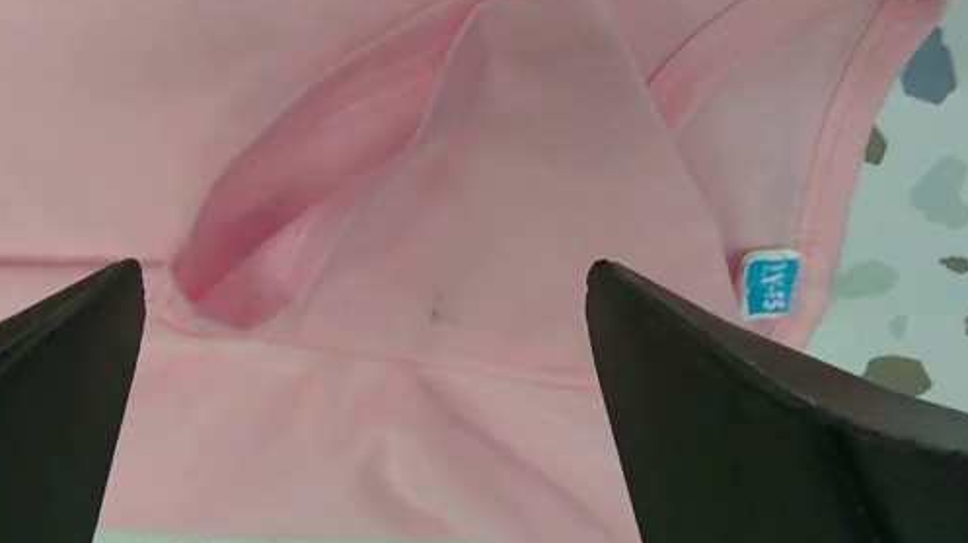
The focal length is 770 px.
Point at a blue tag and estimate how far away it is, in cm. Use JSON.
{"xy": [768, 271], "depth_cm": 22.3}
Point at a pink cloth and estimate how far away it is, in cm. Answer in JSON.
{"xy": [369, 20], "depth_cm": 20.5}
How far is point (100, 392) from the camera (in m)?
0.125
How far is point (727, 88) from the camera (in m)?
0.202
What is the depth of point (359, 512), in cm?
28.1
